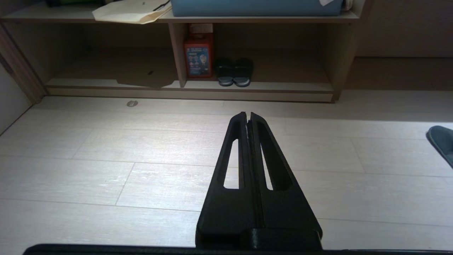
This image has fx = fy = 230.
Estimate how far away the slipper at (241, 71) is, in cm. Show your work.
Actual span: about 9.5 cm
Edges: (234, 71), (251, 73)
Span in pixels = sqrt((251 - 234)^2 + (73 - 71)^2) = 17 px
Distance = focal length * actual span / span in pixels = 230 * 9.5 / 17 = 128.5 cm
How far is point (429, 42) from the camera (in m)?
1.450
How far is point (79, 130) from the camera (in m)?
1.101
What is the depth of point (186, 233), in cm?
73.8
